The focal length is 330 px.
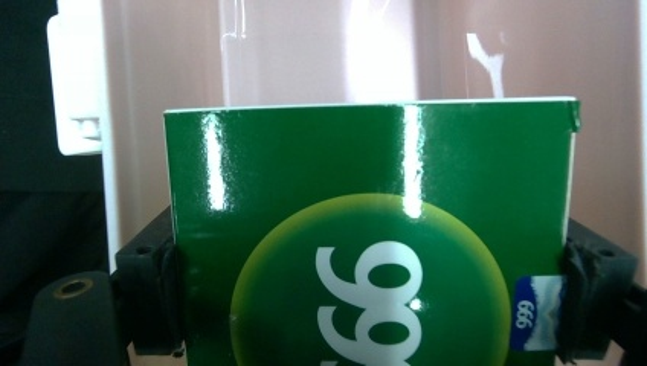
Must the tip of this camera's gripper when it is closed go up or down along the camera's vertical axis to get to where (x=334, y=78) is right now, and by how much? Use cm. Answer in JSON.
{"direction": "up", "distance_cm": 7.7}

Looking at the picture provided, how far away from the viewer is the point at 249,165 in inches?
2.62

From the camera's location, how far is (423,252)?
2.68 inches

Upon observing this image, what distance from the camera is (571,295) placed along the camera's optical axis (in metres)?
0.07

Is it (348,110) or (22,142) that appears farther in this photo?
(22,142)

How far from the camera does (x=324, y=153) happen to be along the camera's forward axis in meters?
0.07

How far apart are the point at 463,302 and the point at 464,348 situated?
1.1 centimetres

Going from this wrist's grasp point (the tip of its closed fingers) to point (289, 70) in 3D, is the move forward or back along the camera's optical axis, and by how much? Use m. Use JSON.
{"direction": "forward", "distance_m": 0.109}

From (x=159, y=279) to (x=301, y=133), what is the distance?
0.04m

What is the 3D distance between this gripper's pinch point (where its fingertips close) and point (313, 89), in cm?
13.1

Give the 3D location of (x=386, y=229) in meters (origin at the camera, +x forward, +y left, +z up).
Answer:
(0.067, -0.013, -0.010)

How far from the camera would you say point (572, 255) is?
6.9 cm

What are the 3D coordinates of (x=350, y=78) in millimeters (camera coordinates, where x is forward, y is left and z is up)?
(224, -18, 70)

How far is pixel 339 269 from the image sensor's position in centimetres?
6.9

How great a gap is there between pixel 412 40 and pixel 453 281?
19.8 cm

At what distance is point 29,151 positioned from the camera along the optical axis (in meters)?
0.21

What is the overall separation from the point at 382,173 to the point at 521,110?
29 millimetres

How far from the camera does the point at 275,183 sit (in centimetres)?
6.7

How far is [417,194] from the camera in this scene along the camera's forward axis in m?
0.07

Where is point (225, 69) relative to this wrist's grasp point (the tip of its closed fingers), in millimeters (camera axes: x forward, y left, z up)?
(107, 74, 82)

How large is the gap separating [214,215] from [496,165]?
0.191 feet

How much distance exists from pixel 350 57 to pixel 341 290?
0.19 meters

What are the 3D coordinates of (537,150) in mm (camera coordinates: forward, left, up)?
(65, -43, 6)

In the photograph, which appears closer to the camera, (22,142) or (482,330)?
(482,330)

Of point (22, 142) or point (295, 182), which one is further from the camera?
point (22, 142)
